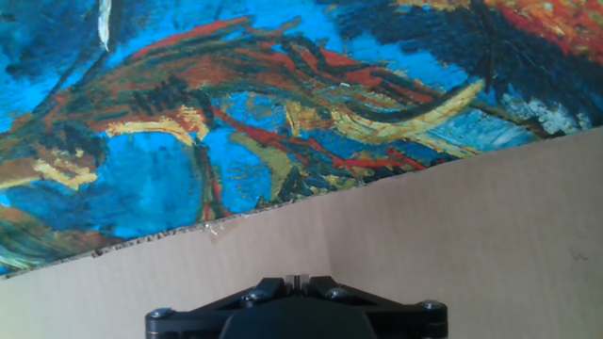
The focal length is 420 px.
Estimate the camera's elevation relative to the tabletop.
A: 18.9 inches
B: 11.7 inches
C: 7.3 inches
B: 11.7 inches
